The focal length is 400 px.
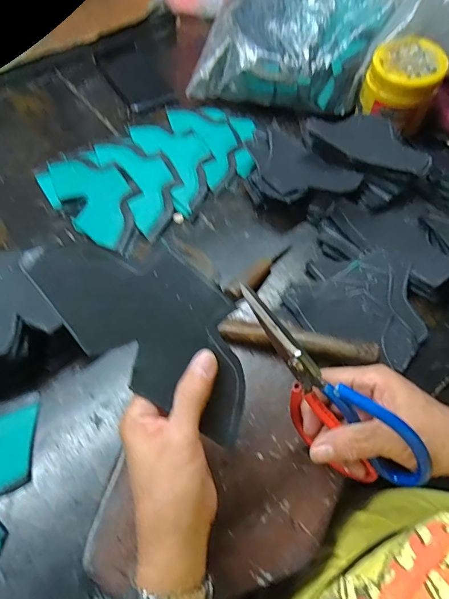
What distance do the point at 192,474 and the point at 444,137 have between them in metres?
0.583

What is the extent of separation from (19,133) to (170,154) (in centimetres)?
23.2

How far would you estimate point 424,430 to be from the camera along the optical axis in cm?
27.5

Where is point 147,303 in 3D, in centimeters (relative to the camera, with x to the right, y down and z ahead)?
(-5.4, 0.3, 28.1)

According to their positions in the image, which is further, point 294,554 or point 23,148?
point 23,148

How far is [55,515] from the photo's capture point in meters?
0.343

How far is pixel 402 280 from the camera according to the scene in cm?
44.5

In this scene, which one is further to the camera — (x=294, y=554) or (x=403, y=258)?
(x=403, y=258)

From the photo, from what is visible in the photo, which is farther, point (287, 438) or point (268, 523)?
point (287, 438)

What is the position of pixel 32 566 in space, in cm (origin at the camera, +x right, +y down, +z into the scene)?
(-15.4, 21.4, 32.5)

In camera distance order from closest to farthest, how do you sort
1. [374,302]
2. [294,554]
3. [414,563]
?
1. [414,563]
2. [294,554]
3. [374,302]

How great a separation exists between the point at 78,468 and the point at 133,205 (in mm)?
305

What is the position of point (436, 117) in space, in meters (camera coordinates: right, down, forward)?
(0.303, -0.259, 0.577)

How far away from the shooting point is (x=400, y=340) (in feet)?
1.377

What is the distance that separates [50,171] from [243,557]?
50.2cm

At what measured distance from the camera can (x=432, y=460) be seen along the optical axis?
0.273m

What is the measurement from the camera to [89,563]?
1.010ft

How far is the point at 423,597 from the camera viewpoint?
0.741 feet

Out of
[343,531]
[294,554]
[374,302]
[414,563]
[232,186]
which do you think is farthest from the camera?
[232,186]

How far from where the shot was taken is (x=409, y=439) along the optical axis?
260 mm

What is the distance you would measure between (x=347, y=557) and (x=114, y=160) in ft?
1.698

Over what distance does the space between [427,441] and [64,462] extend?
11.80 inches

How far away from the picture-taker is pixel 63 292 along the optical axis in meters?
0.273
